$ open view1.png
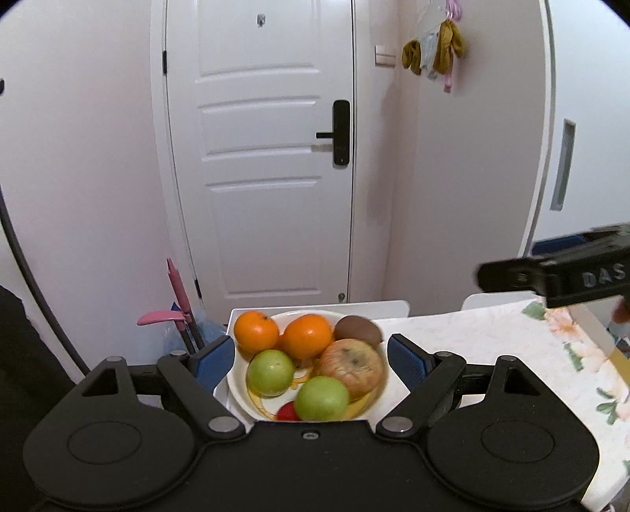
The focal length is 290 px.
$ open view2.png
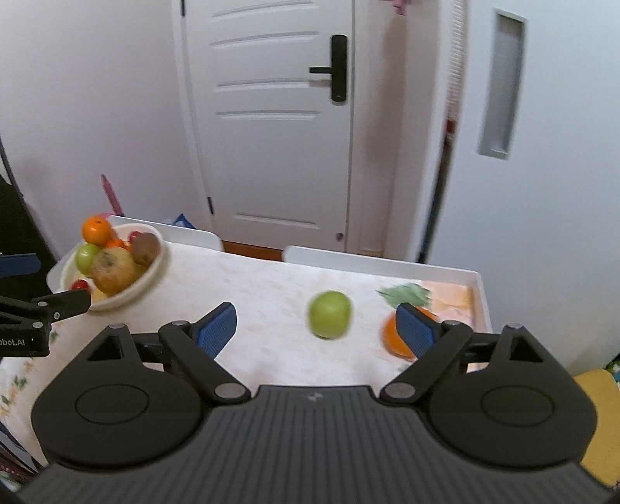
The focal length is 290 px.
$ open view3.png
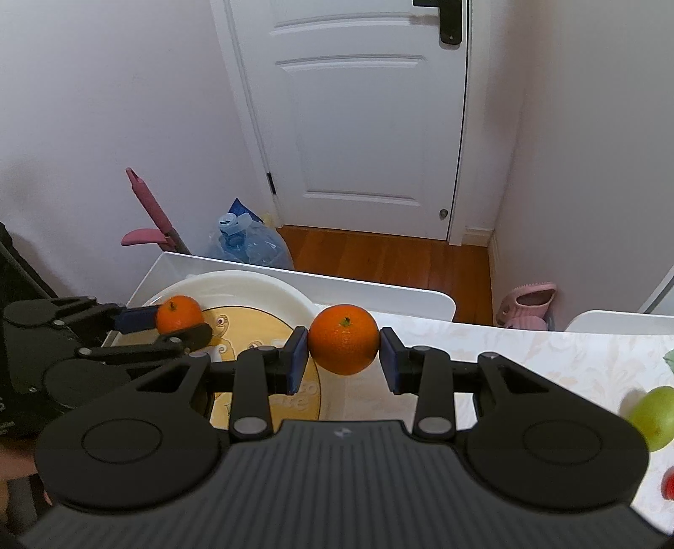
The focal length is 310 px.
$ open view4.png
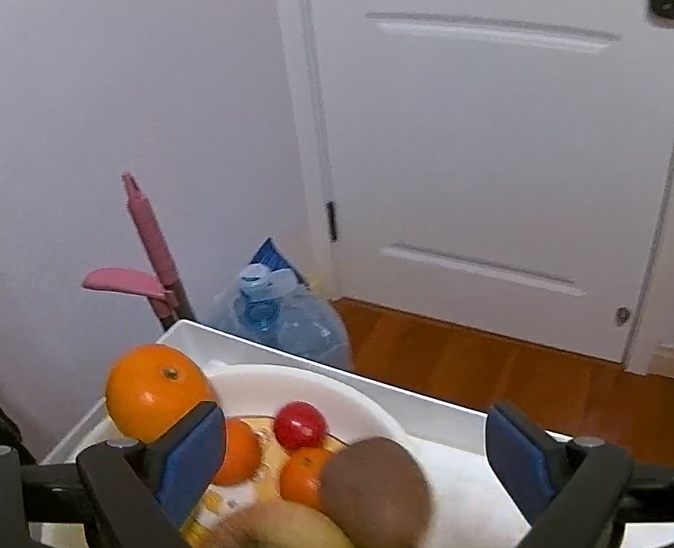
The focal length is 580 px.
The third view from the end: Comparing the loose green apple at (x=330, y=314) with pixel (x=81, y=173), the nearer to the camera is the loose green apple at (x=330, y=314).
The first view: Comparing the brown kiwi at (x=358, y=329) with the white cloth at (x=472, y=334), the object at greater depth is the white cloth.
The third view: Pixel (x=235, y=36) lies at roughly 854 millimetres from the camera.
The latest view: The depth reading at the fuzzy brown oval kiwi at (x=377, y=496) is 247 millimetres.
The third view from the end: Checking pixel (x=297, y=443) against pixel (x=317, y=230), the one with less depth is pixel (x=297, y=443).
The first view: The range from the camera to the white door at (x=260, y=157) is 1143 millimetres.
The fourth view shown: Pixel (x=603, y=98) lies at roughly 980 millimetres from the camera.
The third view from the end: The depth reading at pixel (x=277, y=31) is 952 millimetres.
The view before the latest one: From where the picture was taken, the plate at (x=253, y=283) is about 253 millimetres away.
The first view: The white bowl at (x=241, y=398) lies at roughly 295 millimetres from the camera.
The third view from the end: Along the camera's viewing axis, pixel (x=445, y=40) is 258 millimetres out.
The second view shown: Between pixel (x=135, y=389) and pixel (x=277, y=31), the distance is 1261 millimetres.
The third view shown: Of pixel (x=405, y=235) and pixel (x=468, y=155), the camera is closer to pixel (x=468, y=155).
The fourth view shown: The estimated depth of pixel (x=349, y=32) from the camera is 1148 millimetres.
